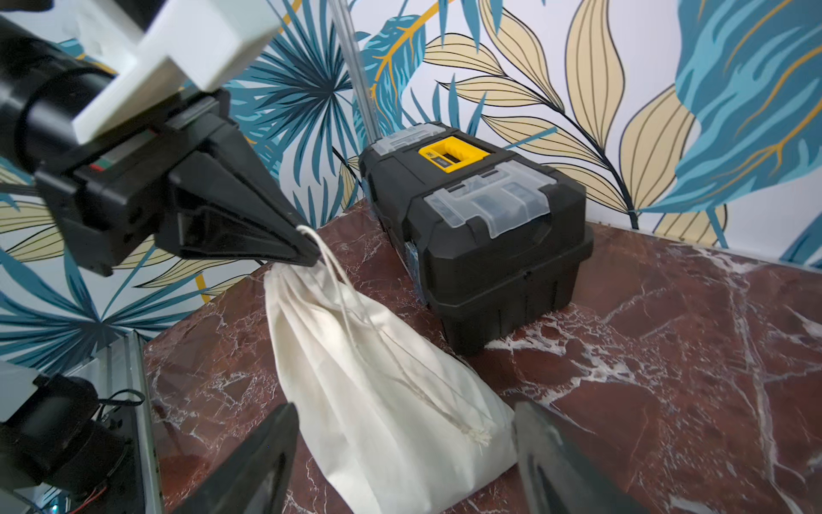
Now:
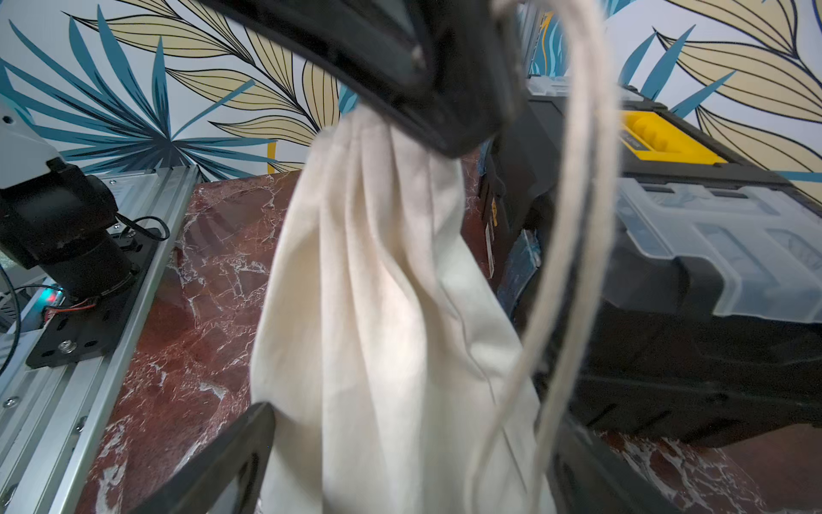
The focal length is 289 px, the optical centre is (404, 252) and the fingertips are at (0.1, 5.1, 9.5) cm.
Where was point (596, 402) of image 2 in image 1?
[492, 315]
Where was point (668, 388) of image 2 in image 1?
[504, 284]
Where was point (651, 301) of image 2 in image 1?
[465, 247]
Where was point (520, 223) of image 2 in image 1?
[403, 240]
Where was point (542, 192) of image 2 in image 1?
[403, 217]
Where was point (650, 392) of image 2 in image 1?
[501, 291]
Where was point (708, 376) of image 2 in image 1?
[519, 266]
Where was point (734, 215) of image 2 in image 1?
[490, 185]
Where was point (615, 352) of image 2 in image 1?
[471, 280]
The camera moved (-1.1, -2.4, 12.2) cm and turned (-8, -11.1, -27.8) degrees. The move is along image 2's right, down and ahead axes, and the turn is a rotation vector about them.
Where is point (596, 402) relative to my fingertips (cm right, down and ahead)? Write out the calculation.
In image 1: (492, 315)
Lens distortion: small
Without the rotation = (492, 315) rotated by (8, 11.1, 27.8) degrees = (519, 326)
Shift in x = 519 - 596 = -77 px
Pixels from centre = 519 - 404 = 115 px
Depth = (focal length * move right - pixels from centre * move ahead) / shift = (289 * (-1.1) - 115 * 12.2) / (-77) = (-317.9 - 1403) / (-77) = -1720.9 / (-77) = 22.3 cm
Right of the camera: about 14.9 cm
Down from the camera: about 10.8 cm
Offset = (right, down, depth) - fingertips = (14.9, 10.8, 22.3) - (0.1, 5.1, 9.5) = (14.8, 5.7, 12.8) cm
Between the fingers? no
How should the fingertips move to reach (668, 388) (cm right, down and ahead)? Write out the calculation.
In image 1: (504, 284)
Lens distortion: small
Without the rotation = (504, 284) rotated by (8, 11.1, 27.8) degrees = (548, 306)
Shift in x = 548 - 668 = -120 px
Pixels from centre = 548 - 404 = 144 px
Depth = (focal length * move right - pixels from centre * move ahead) / shift = (289 * (-1.1) - 144 * 12.2) / (-120) = (-317.9 - 1756.8) / (-120) = -2074.7 / (-120) = 17.3 cm
Right of the camera: about 15.9 cm
Down from the camera: about 7.6 cm
Offset = (right, down, depth) - fingertips = (15.9, 7.6, 17.3) - (0.1, 5.1, 9.5) = (15.8, 2.5, 7.8) cm
Between the fingers? no
